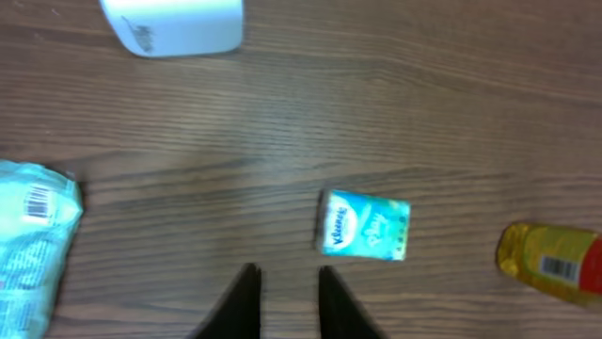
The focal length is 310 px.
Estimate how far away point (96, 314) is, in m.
0.233
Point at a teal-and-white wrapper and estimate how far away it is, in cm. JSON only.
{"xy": [40, 201], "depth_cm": 20.9}
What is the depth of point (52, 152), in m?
0.231
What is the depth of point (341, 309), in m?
0.066
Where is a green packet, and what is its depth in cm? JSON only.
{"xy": [362, 220], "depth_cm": 24.6}
